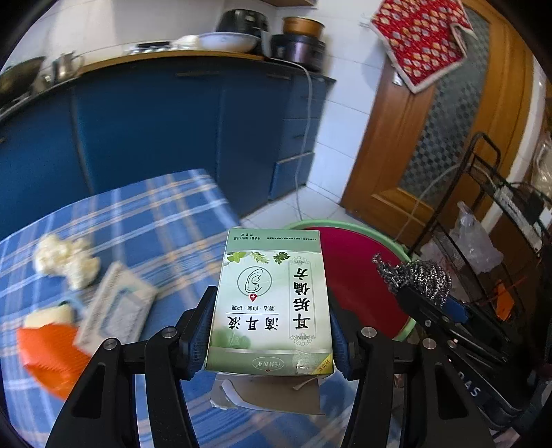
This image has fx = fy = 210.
Prompt: Give your best guess for how wide the green box at pixel <273, 303> is.
1: 8 cm
2: 11 cm
3: 4 cm
4: 5 cm
Response: 4

Prompt: Distance of the green box at pixel <273, 303> relative to the counter at pixel <166, 221>?
1: 41 cm
2: 23 cm
Response: 2

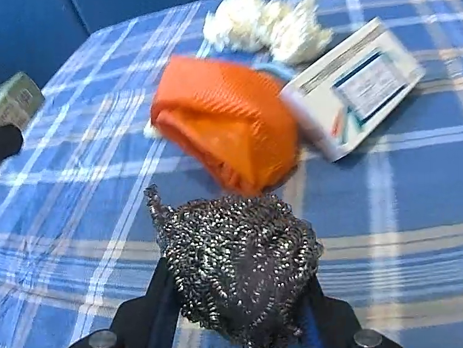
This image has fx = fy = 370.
Prompt: Distance of the desk at pixel <451, 198> relative to the green box at pixel <7, 102>?
1: 11 cm
2: 24 cm
3: 5 cm
Response: 2

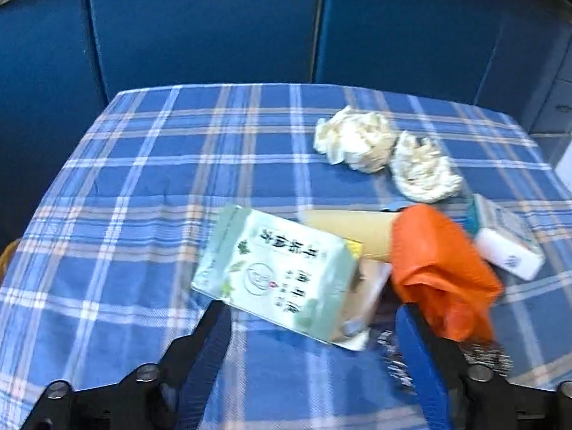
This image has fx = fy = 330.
Prompt: Distance of the plaid tablecloth at pixel <121, 229> relative to the orange plastic bag at pixel <440, 267>?
1: 13 cm
2: 23 cm
Response: 2

